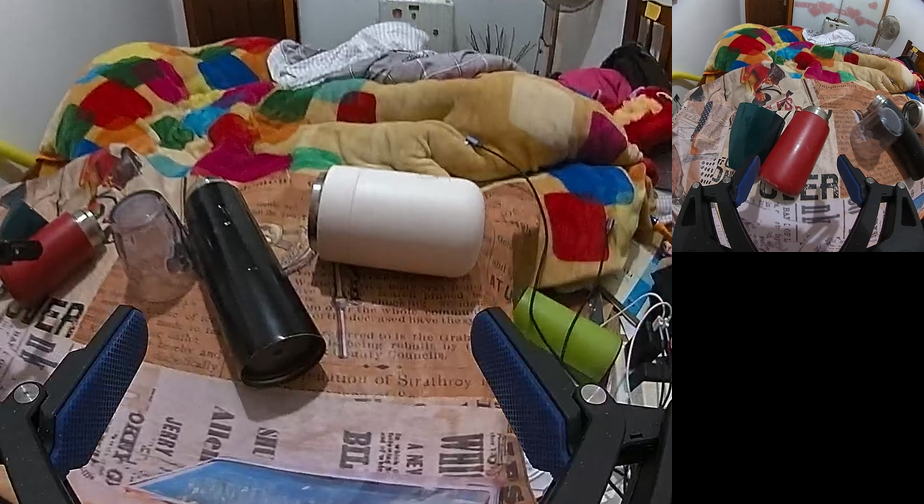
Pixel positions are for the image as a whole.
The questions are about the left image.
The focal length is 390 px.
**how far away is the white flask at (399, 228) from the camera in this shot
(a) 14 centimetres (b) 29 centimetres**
b

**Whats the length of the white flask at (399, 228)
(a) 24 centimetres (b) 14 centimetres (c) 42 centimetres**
b

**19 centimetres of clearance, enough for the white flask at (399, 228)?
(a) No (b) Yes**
b

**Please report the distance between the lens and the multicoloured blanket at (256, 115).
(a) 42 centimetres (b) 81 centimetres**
b

